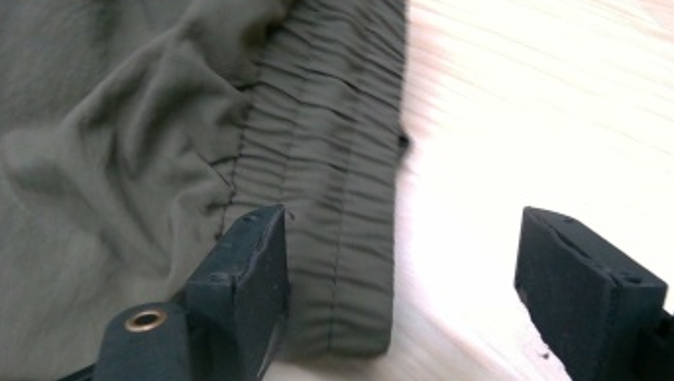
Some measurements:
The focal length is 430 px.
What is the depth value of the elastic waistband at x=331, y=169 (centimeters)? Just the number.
11.5
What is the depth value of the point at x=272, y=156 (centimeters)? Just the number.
11.7
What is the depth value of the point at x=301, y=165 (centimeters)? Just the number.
11.5
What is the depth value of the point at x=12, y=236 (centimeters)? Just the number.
12.8
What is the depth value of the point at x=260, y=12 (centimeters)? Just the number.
12.9
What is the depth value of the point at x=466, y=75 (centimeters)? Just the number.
19.2
